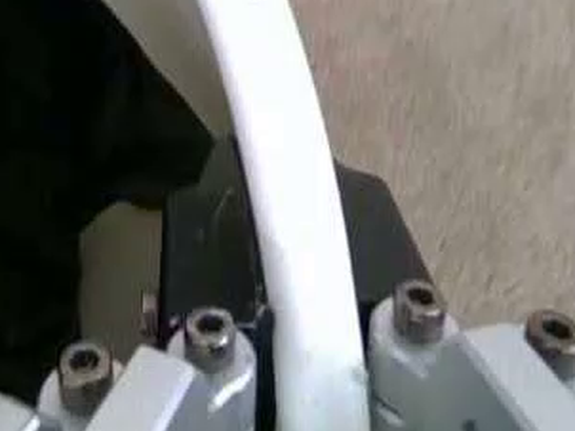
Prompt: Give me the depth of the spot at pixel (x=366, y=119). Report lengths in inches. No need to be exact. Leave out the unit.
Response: 15

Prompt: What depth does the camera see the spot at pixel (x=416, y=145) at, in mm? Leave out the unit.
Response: 371

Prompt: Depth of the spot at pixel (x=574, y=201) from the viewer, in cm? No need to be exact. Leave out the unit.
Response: 36

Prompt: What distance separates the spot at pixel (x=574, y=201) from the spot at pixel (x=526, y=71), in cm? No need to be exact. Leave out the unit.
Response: 6

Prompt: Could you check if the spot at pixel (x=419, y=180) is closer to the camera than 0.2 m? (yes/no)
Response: no

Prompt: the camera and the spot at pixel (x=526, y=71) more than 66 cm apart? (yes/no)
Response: no

